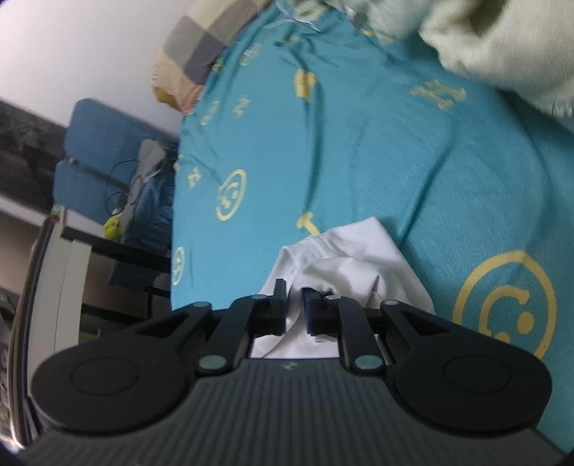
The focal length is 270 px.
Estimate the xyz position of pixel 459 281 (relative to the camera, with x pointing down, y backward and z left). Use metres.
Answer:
(0.036, -0.137, -0.103)

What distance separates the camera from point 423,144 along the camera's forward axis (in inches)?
7.48

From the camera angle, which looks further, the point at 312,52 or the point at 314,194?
the point at 312,52

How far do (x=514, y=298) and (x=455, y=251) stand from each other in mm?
51

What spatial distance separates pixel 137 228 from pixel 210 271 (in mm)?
866

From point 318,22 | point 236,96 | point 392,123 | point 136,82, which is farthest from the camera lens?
point 136,82

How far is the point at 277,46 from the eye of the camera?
454 mm

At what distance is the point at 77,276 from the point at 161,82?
78.6 cm

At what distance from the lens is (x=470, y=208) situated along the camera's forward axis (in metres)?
0.149

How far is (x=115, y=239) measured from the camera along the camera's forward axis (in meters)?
1.081

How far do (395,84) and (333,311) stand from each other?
24.8 centimetres

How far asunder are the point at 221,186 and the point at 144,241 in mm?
881

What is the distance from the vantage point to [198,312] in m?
0.082

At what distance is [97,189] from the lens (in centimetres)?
116.4

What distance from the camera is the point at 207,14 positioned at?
0.656 metres

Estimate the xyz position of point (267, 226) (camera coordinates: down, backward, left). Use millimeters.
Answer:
(3, -288, 27)

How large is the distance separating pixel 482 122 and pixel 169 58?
1.015 m

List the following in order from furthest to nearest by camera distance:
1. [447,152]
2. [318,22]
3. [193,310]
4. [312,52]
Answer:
[318,22]
[312,52]
[447,152]
[193,310]

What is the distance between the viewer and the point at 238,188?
37.6 centimetres

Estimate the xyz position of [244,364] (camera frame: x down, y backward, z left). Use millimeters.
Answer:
(34, -56, 11)

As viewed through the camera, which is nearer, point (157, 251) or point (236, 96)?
point (236, 96)

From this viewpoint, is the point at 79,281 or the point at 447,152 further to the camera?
the point at 79,281

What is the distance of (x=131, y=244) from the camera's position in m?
1.043
